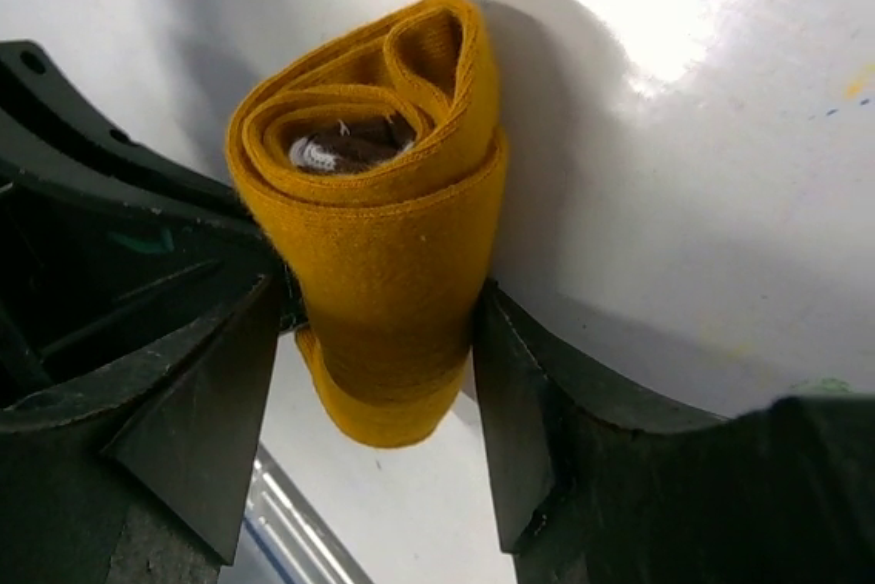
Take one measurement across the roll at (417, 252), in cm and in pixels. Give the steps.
Physical size ≈ 8.4 cm
Endpoints: (334, 39), (465, 374)
Size in the image = sqrt((465 - 334)^2 + (374 - 39)^2) = 360 px
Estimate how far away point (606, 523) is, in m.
0.058
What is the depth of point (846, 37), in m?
0.083
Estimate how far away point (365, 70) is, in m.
0.131
